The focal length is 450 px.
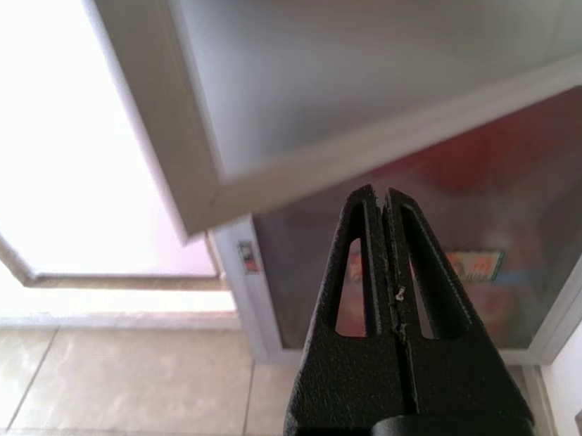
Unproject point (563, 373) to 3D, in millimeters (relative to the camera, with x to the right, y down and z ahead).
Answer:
(600, 343, 953)

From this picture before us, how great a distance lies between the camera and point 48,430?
1.23m

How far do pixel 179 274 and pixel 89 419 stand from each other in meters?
0.42

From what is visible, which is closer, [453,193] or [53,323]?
[453,193]

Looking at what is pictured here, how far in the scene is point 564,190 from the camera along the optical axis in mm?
645

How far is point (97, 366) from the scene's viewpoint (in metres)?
1.33

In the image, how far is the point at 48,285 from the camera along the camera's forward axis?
4.294 feet

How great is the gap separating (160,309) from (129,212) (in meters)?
0.36

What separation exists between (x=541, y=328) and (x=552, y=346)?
8.2 cm

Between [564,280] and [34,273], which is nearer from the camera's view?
[564,280]

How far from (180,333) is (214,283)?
232 millimetres

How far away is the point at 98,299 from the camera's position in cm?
132.7

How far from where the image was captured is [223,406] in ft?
3.98

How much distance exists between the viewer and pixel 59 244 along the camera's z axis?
120.7cm

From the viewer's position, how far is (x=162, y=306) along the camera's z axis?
4.356ft

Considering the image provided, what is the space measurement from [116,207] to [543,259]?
90.0 cm

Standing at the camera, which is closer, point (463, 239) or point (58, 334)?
point (463, 239)

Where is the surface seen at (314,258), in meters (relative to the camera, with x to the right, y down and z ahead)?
(0.045, 0.072, 0.818)

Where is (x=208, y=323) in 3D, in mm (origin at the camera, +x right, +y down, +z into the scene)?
(-229, 301, 1345)

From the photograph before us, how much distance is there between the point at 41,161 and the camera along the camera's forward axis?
100.8cm

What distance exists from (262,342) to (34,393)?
69.0 cm
